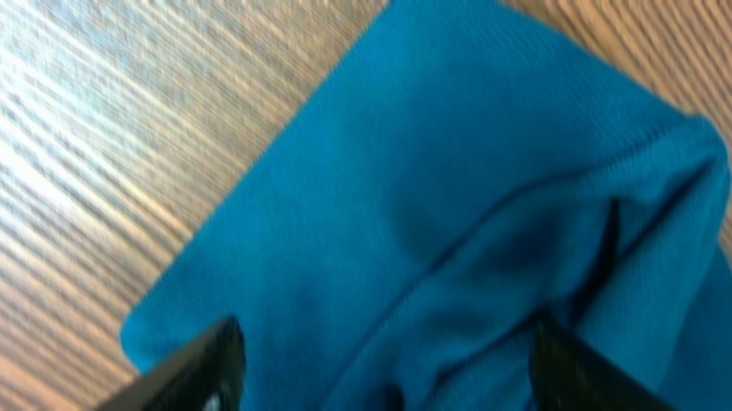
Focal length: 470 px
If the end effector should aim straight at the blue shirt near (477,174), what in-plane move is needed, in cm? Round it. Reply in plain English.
Translate 3 cm right and 1 cm up.
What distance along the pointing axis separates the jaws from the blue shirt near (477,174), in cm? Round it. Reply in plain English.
Something like 6 cm.
